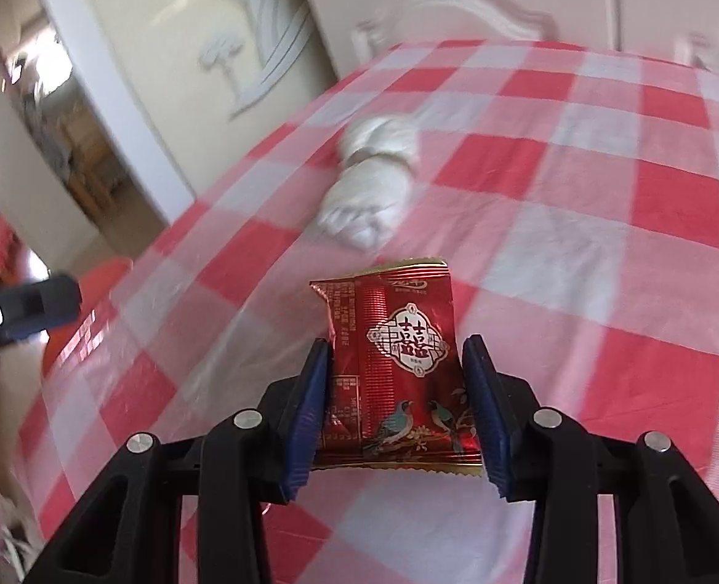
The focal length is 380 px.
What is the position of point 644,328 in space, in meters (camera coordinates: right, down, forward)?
(0.106, 0.017, 0.112)

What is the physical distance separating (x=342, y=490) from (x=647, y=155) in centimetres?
22.7

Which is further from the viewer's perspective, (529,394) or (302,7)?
(302,7)

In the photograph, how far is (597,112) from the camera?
19.3 cm

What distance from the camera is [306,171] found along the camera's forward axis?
0.262 metres

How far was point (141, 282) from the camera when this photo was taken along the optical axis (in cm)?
25.8

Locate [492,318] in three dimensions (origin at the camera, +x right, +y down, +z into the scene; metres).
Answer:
(0.052, 0.011, 0.142)

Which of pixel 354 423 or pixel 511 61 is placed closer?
pixel 354 423

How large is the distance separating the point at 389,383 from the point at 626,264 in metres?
0.111

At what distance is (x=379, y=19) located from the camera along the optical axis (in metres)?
0.385

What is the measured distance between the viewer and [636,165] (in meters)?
0.157

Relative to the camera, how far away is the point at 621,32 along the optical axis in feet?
0.729

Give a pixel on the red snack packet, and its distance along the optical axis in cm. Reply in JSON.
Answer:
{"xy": [397, 373], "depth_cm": 11.5}

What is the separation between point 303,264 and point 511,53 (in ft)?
0.929

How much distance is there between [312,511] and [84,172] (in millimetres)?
2465

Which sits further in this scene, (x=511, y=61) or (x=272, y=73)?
(x=272, y=73)

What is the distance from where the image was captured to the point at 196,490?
0.245 ft

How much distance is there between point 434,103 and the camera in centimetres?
26.3
